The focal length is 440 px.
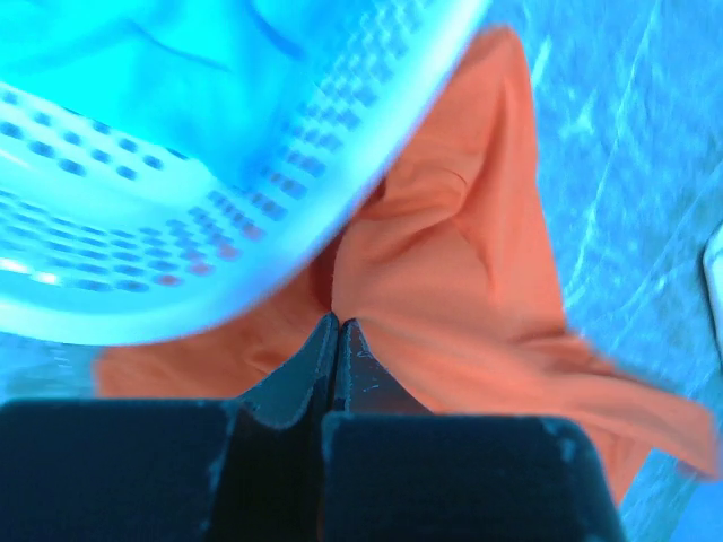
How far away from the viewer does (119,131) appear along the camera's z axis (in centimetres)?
19.2

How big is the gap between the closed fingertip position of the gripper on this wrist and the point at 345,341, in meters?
0.031

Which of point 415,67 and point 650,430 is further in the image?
point 650,430

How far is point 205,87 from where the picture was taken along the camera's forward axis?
194mm

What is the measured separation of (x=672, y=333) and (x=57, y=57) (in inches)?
23.09

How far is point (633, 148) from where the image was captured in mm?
364

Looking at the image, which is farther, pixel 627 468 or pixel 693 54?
pixel 627 468

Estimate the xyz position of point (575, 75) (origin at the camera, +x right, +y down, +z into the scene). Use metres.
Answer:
(0.154, -0.142, 0.312)

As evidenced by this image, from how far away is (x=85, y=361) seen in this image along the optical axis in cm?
21.8

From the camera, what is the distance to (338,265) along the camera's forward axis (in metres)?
0.269

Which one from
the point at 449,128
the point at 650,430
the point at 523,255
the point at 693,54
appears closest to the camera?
the point at 449,128

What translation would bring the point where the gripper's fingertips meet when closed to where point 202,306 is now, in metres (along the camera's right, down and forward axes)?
(-0.047, -0.007, 0.000)

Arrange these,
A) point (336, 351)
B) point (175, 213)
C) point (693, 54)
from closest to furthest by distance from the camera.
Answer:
point (336, 351) < point (175, 213) < point (693, 54)

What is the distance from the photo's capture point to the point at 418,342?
1.026ft

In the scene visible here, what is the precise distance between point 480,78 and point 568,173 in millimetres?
117

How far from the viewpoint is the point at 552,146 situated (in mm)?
321

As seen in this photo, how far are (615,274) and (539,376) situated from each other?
0.399 ft

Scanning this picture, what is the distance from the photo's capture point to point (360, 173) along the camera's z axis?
6.31 inches

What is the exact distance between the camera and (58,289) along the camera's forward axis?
136 mm

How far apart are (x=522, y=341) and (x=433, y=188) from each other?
164 millimetres

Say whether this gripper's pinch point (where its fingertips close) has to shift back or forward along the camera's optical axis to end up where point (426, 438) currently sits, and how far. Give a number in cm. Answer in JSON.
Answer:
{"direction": "back", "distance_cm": 11.7}

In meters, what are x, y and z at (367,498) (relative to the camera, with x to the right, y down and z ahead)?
(0.001, 0.015, 0.030)

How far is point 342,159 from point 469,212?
0.164 meters

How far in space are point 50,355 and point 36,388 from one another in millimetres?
18

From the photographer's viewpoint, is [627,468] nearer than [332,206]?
No

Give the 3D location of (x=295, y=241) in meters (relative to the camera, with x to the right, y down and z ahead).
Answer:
(-0.023, -0.012, 0.156)

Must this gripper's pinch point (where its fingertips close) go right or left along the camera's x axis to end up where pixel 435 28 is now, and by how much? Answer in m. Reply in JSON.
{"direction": "right", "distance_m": 0.034}
